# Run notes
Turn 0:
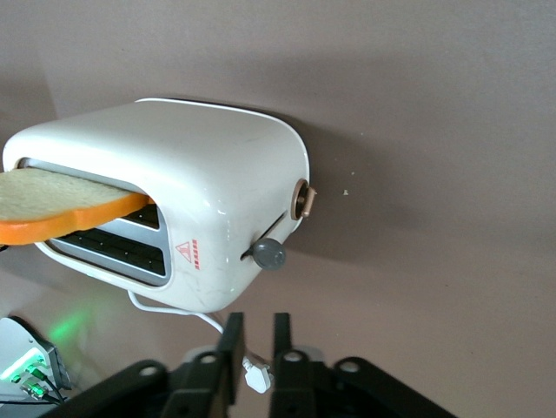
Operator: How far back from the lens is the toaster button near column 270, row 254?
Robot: 8.9 in
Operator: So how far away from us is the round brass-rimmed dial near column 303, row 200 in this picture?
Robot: 12.3 in
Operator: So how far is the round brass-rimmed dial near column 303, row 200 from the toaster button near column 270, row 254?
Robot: 3.9 in
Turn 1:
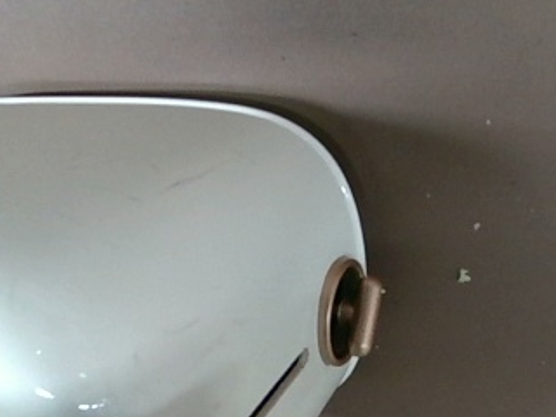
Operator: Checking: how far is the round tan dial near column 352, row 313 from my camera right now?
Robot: 9.3 in
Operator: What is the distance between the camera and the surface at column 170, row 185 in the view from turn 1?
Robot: 7.8 in
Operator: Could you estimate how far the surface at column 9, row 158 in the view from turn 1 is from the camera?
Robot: 8.7 in
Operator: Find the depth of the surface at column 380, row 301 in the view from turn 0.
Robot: 14.8 in
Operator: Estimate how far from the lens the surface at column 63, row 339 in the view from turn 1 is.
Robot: 5.8 in
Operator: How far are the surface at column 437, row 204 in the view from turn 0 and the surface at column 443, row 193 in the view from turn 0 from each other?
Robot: 0.5 in
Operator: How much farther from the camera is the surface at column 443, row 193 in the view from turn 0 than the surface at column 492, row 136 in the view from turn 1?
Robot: 2.6 in
